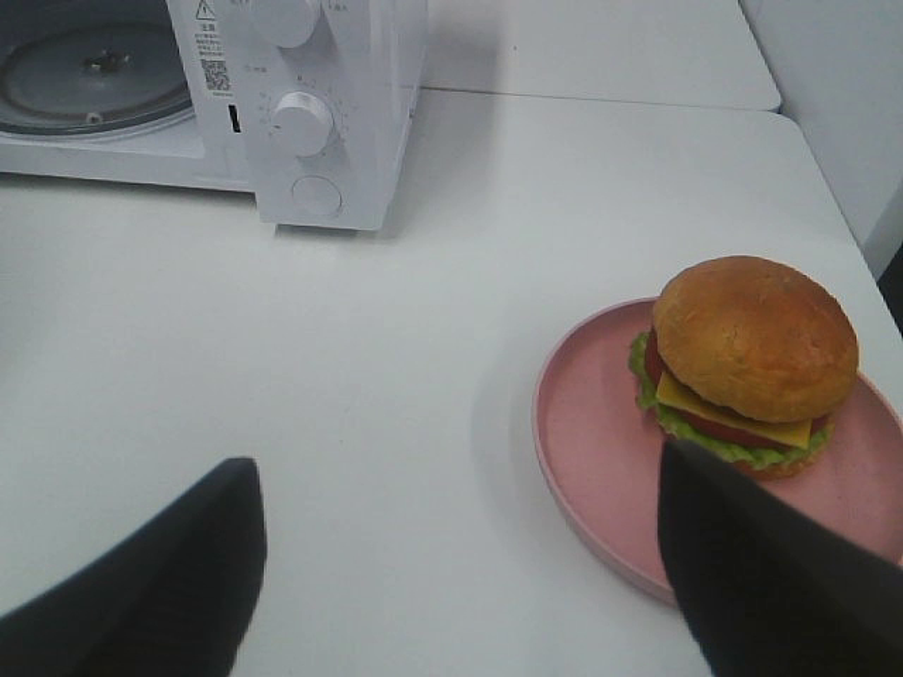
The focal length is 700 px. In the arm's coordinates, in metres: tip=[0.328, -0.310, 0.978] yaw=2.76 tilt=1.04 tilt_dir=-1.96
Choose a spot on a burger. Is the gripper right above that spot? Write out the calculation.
Burger: at (751, 356)
Going straight down, the gripper lands: below the picture
Offset right in the picture ~ 0.153 m
Offset up in the picture ~ 0.162 m
Picture right, in the arm's axes = (cos(yaw), sin(yaw)) = (cos(2.76), sin(2.76)) = (-0.928, 0.372)
Picture up, in the arm's axes = (-sin(yaw), cos(yaw)) = (-0.372, -0.928)
Move = offset right * picture right + offset up * picture up = 0.153 * (-0.928, 0.372) + 0.162 * (-0.372, -0.928) = (-0.202, -0.093) m
New position = tip + move = (0.328, -0.310) + (-0.202, -0.093) = (0.126, -0.403) m
Length of the move = sqrt((-0.202)**2 + (-0.093)**2) = 0.222 m
Lined up (within 0.02 m)? 0.222 >= 0.02, so no
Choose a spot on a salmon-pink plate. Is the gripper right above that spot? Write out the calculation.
Salmon-pink plate: at (593, 439)
Going straight down, the gripper lands: below the picture
Offset right in the picture ~ 0.091 m
Offset up in the picture ~ 0.159 m
Picture right, in the arm's axes = (cos(yaw), sin(yaw)) = (cos(2.76), sin(2.76)) = (-0.928, 0.372)
Picture up, in the arm's axes = (-sin(yaw), cos(yaw)) = (-0.372, -0.928)
Move = offset right * picture right + offset up * picture up = 0.091 * (-0.928, 0.372) + 0.159 * (-0.372, -0.928) = (-0.144, -0.114) m
New position = tip + move = (0.328, -0.310) + (-0.144, -0.114) = (0.184, -0.424) m
Length of the move = sqrt((-0.144)**2 + (-0.114)**2) = 0.184 m
Lined up (within 0.02 m)? 0.184 >= 0.02, so no
